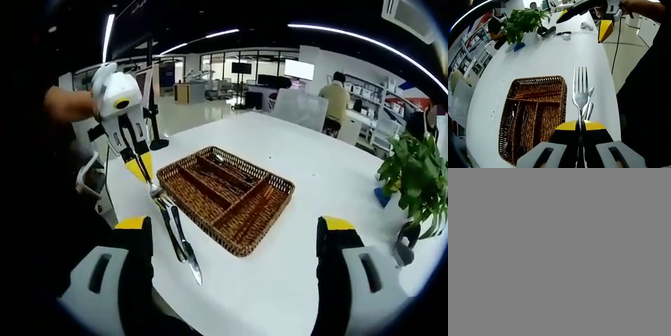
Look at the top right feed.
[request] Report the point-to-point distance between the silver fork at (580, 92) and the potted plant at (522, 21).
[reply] About 59.3 cm
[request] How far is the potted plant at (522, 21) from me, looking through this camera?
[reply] About 44.1 cm
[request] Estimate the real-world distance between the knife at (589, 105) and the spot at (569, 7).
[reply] About 31.4 cm
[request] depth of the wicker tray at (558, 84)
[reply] About 35.4 cm
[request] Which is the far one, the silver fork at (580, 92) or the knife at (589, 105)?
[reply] The knife
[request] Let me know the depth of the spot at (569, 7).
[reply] About 18.0 cm
